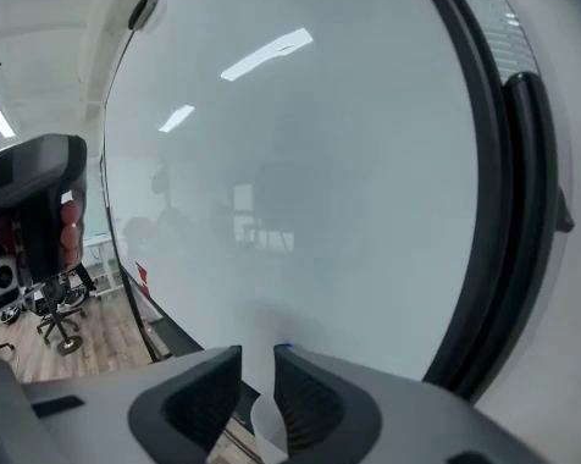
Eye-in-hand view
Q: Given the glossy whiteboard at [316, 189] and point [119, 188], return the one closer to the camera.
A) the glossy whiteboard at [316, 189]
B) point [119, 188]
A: A
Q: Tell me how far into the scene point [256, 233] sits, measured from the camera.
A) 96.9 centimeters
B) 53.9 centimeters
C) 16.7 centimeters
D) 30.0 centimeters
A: C
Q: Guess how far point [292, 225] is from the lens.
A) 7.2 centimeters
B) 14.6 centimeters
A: B
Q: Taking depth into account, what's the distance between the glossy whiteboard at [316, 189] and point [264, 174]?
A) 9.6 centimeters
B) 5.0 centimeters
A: B
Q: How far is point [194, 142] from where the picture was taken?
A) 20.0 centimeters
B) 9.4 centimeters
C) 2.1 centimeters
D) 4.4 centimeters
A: A
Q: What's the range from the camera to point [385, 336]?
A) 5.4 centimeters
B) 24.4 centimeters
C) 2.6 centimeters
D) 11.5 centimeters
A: D
